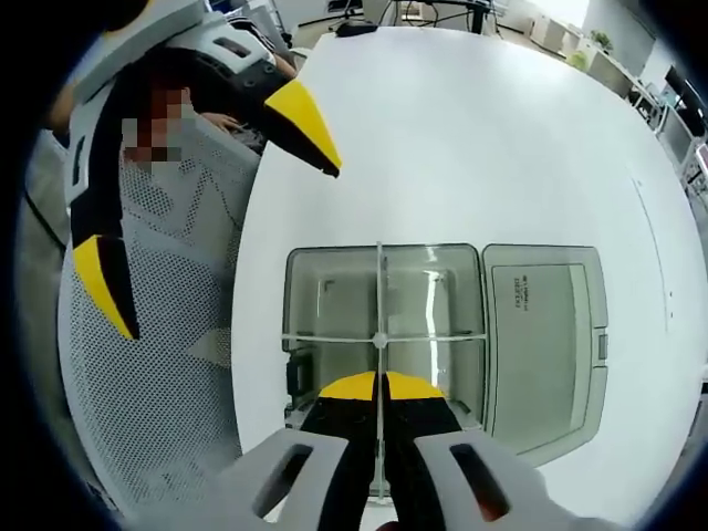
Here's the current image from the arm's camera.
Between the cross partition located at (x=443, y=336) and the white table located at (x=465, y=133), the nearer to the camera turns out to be the cross partition.
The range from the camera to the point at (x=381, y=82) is 0.251 meters.
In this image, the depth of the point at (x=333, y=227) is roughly 0.193 meters.
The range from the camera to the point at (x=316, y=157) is 0.092 meters.
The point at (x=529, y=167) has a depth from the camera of 0.194 meters.
